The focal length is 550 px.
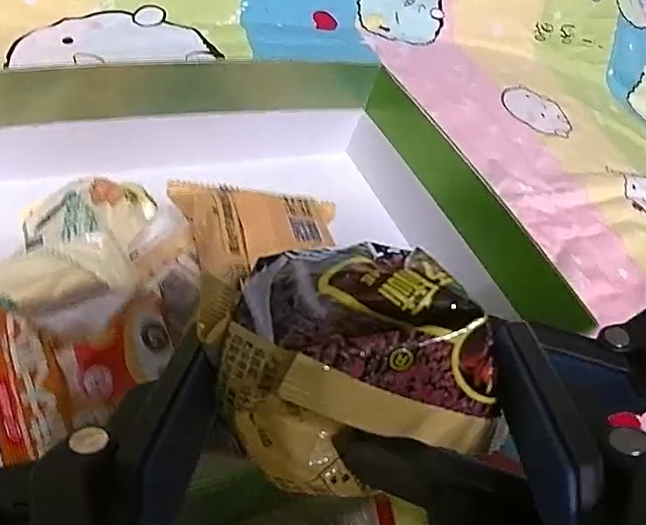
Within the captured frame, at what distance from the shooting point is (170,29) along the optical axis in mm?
392

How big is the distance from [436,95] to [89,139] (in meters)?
0.296

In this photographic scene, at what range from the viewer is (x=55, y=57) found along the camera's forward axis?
1.085 ft

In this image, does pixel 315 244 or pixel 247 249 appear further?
pixel 315 244

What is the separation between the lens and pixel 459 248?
0.898 ft

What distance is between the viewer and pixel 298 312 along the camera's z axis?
96 millimetres

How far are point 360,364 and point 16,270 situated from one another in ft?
0.483

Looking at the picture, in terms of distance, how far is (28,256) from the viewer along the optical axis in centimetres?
18.2

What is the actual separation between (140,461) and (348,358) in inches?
1.50

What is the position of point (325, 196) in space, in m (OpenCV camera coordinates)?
(0.002, -0.039, 0.321)

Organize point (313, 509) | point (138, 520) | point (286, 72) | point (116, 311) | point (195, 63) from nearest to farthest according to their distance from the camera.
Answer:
point (138, 520)
point (116, 311)
point (313, 509)
point (195, 63)
point (286, 72)

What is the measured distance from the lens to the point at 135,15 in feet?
1.273

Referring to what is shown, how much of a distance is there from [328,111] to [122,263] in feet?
0.583

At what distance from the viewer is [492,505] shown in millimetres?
87

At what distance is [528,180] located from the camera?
395mm

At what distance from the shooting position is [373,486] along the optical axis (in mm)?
101

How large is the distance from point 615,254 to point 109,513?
15.41 inches

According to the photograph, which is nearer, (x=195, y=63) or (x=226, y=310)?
(x=226, y=310)

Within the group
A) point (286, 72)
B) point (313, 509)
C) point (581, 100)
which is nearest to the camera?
point (313, 509)

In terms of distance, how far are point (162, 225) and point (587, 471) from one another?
0.225 m

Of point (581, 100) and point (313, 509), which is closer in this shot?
point (313, 509)

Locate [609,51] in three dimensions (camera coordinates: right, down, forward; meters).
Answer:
(0.369, -0.266, 0.590)

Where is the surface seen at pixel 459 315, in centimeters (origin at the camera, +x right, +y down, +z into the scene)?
(2.4, 1.0, 9.4)
